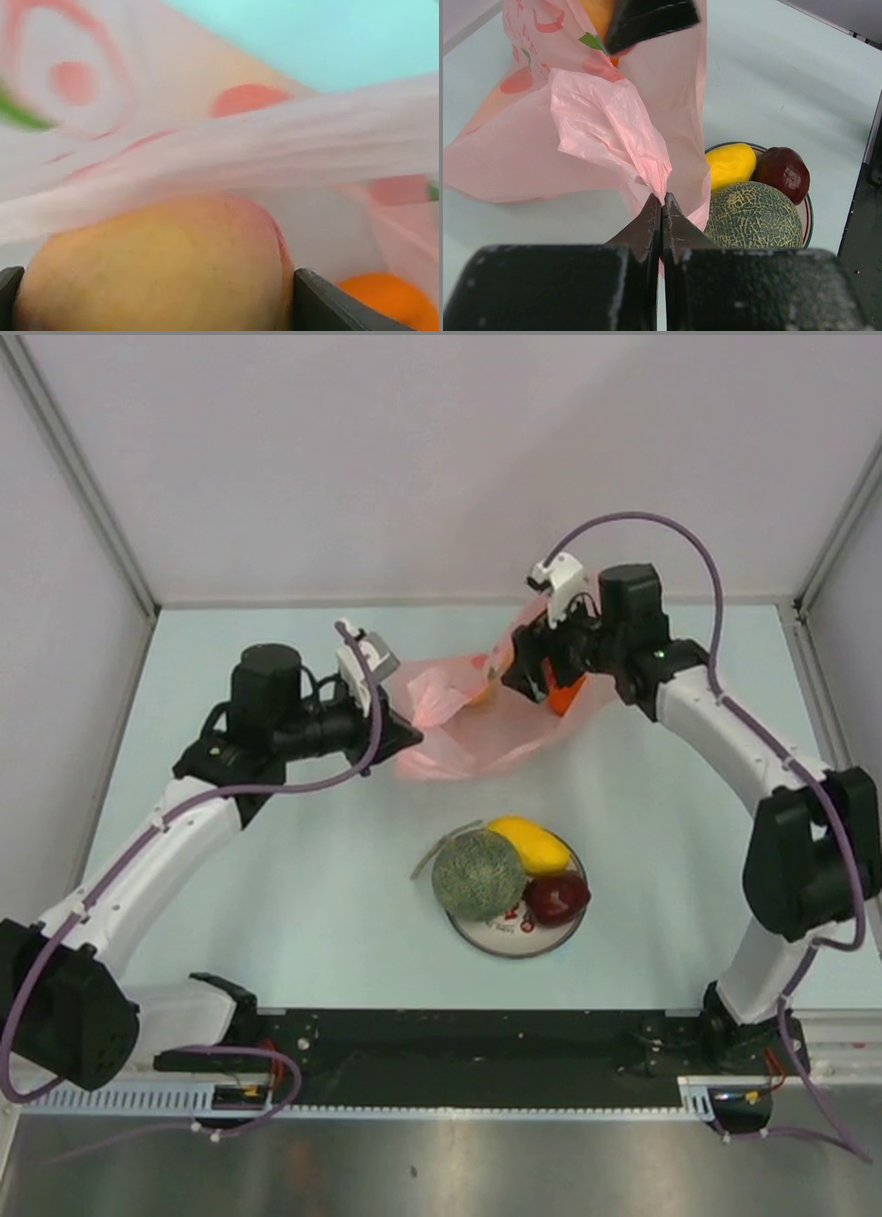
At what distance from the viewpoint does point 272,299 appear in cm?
11.9

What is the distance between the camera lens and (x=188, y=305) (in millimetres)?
104

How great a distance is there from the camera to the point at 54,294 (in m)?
0.105

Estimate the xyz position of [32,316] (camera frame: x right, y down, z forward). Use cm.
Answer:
(-4.1, 3.3, 10.8)

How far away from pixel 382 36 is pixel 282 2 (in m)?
0.076

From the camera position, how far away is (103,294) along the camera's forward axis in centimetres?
10.2

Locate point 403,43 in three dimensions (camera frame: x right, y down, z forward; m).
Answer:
(0.131, -0.086, 0.399)

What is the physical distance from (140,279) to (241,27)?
1.049 ft

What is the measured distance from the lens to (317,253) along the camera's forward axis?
0.312 metres

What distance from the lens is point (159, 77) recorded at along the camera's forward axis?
1.107 ft

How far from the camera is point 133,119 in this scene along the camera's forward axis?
323 millimetres

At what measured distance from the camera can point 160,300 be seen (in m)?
0.102

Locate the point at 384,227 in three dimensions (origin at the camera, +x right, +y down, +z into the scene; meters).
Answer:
(0.097, 0.038, 0.320)

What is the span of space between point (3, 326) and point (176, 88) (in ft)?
0.788

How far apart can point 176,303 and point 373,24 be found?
348mm

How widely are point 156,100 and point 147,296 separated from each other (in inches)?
9.41

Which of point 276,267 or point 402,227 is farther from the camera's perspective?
point 402,227

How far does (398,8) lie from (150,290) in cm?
36.5

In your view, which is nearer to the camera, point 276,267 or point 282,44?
point 276,267

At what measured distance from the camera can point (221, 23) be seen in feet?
1.303
